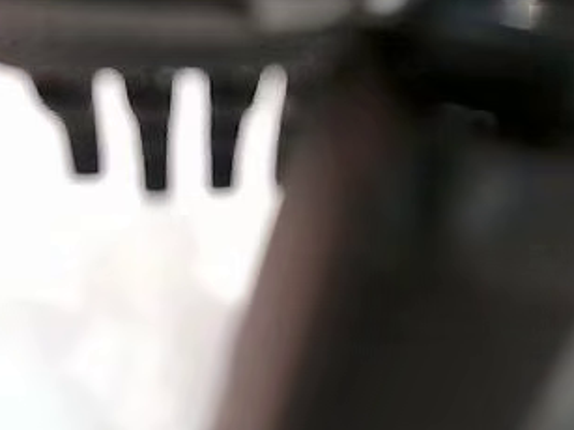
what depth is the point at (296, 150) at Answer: Around 0.063 meters.
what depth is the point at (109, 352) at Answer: Around 0.454 meters.
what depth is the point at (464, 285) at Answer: Around 0.054 meters.
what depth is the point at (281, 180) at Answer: Around 0.071 meters.
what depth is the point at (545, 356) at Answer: Around 0.060 meters.
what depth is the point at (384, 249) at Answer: Around 0.054 meters.
